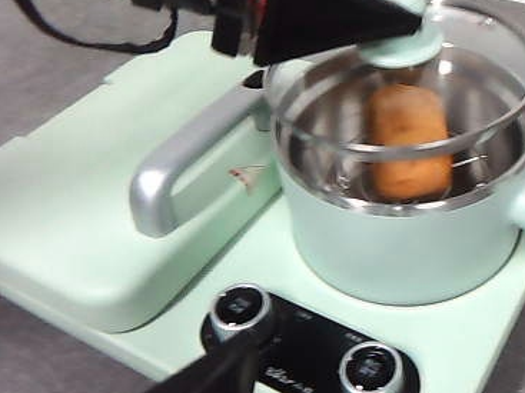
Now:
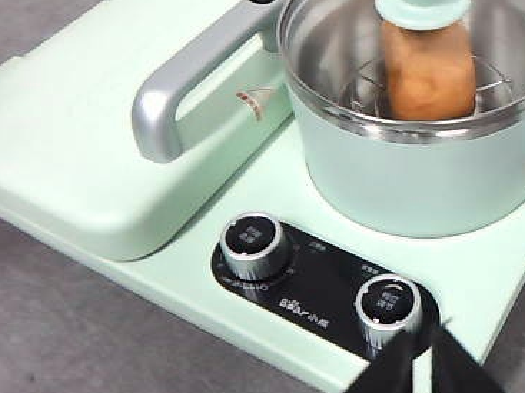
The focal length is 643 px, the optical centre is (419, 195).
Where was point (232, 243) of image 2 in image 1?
[221, 314]
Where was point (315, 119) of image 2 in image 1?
[302, 193]
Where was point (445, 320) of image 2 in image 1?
[425, 387]
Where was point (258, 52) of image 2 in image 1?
[250, 132]
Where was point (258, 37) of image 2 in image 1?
[250, 119]
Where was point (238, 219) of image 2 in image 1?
[227, 290]
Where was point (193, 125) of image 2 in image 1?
[188, 200]
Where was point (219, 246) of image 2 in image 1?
[208, 317]
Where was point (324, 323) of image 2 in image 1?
[308, 391]
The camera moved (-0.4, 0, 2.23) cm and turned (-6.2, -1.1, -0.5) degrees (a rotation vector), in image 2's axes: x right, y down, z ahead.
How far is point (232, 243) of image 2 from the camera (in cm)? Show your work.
In image 1: (221, 314)
Lens distortion: small
Corrected for the turn = (221, 314) rotated by (6.2, 1.1, 0.5) degrees = (236, 241)
Parallax in x = 236 - 232 = 4 px, too small to triangulate
Estimated depth ≈ 34.1 cm
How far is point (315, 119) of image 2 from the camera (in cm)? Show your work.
In image 1: (302, 193)
Lens distortion: small
Corrected for the turn = (302, 193) rotated by (6.2, 1.1, 0.5) degrees = (314, 122)
Parallax in y = 122 - 119 = 3 px, too small to triangulate
Estimated depth ≈ 32.9 cm
